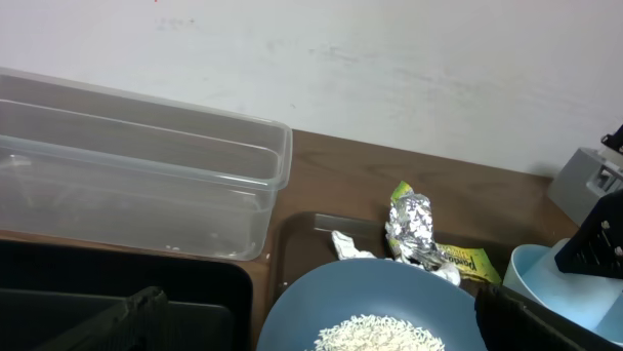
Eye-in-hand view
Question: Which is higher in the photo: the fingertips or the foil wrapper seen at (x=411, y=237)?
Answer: In the photo, the foil wrapper seen at (x=411, y=237) appears higher than the fingertips.

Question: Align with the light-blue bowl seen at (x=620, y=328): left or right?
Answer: Looks like right.

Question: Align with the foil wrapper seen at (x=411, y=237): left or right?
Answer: Looks like right.

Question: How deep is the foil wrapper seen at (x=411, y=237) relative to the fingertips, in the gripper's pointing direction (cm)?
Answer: 22.9 cm ahead.

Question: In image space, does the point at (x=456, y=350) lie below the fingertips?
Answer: Yes.

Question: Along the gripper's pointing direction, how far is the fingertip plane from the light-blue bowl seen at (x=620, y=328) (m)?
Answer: Roughly 0.146 m.

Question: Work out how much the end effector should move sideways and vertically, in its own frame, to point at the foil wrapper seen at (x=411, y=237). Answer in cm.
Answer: It's 9.7 cm to the right and 13.7 cm down in the gripper's frame.

